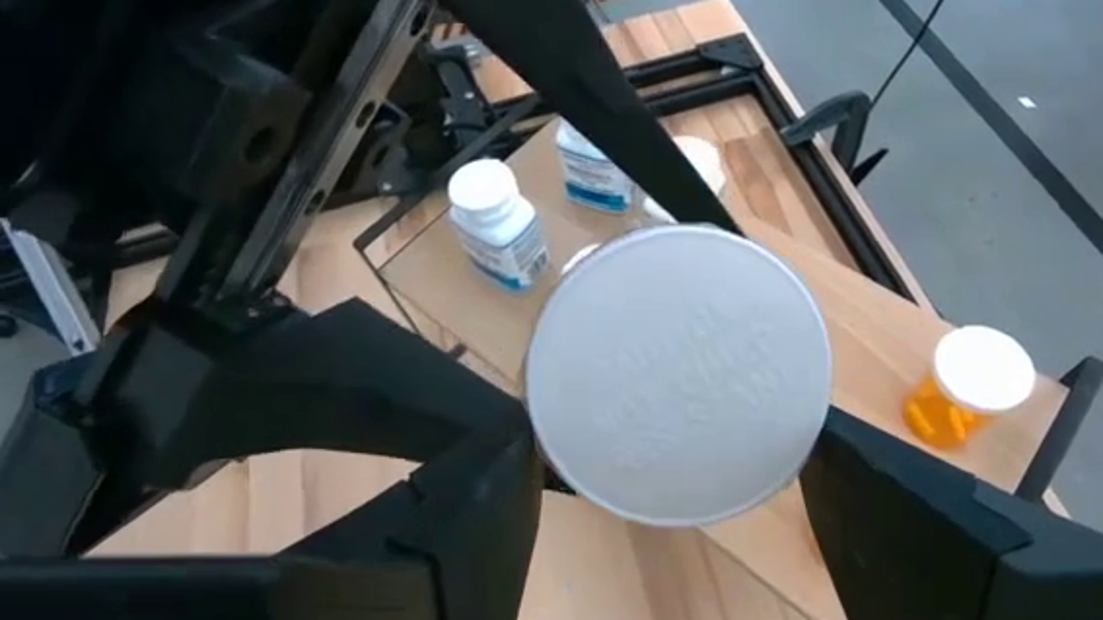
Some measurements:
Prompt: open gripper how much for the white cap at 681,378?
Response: Roughly 4.5 cm

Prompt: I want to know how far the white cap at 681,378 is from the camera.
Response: Roughly 9.2 cm

